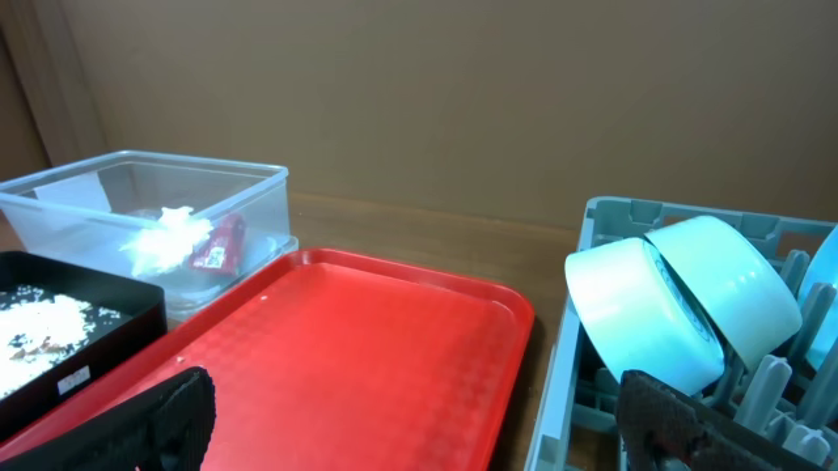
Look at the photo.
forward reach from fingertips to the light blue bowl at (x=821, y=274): 22.3 centimeters
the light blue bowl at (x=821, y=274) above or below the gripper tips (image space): above
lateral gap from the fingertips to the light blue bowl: right by 32.3 centimeters
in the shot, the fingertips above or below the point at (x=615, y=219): below
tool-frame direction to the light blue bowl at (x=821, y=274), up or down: down
